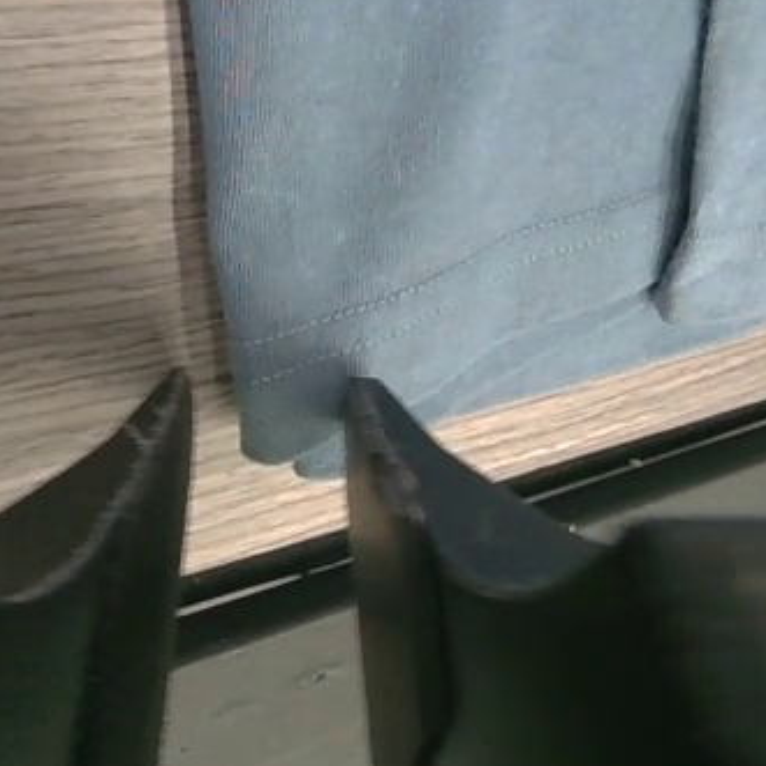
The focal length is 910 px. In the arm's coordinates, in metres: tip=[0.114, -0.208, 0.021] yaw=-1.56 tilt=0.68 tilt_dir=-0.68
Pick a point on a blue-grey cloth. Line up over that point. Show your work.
Blue-grey cloth: pixel (612, 52)
Where the gripper would land: (259, 385)
Gap right in the picture ~ 0.075 m
Gap up in the picture ~ 0.051 m
Picture right, in the arm's axes = (cos(yaw), sin(yaw)) = (cos(-1.56), sin(-1.56)) = (0.011, -1.000)
Picture up, in the arm's axes = (-sin(yaw), cos(yaw)) = (1.000, 0.011)
Move = gap right * picture right + gap up * picture up = 0.075 * (0.011, -1.000) + 0.051 * (1.000, 0.011) = (0.052, -0.074) m
Target = tip + move = (0.114, -0.208) + (0.052, -0.074) = (0.166, -0.282) m
Distance to move = sqrt(0.052**2 + (-0.074)**2) = 0.090 m
Lined up already (within 0.02 m)? 0.090 >= 0.02, so no
